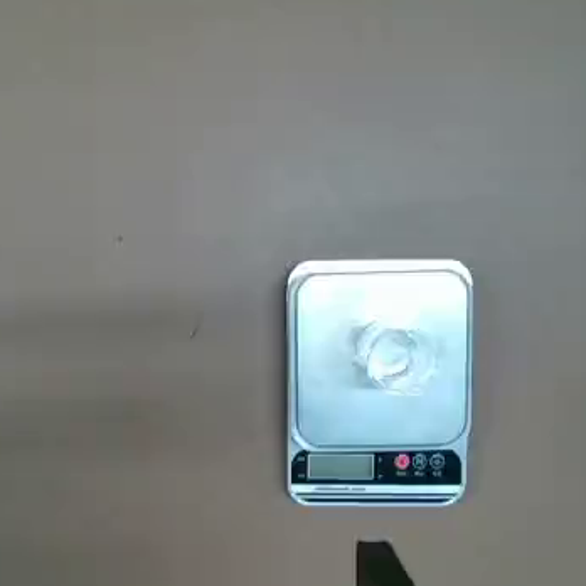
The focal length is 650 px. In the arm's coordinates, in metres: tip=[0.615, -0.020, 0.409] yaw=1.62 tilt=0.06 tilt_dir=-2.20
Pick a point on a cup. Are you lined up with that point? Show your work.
Cup: at (396, 352)
Going straight down, the gripper lands at: (220, 345)
Offset right in the image ≈ 0.139 m
Offset up in the image ≈ -0.003 m
Image right, in the arm's axes = (cos(yaw), sin(yaw)) = (cos(1.62), sin(1.62)) = (-0.049, 0.999)
Image up, in the arm's axes = (-sin(yaw), cos(yaw)) = (-0.999, -0.049)
Move = offset right × image right + offset up × image up = 0.139 × (-0.049, 0.999) + (-0.003) × (-0.999, -0.049) = (-0.004, 0.139) m
Goal = tip + move = (0.615, -0.020) + (-0.004, 0.139) = (0.611, 0.119) m
Distance to move = √((-0.004)² + 0.139²) = 0.139 m
Lined up (within 0.02 m)? 0.139 ≥ 0.02, so no
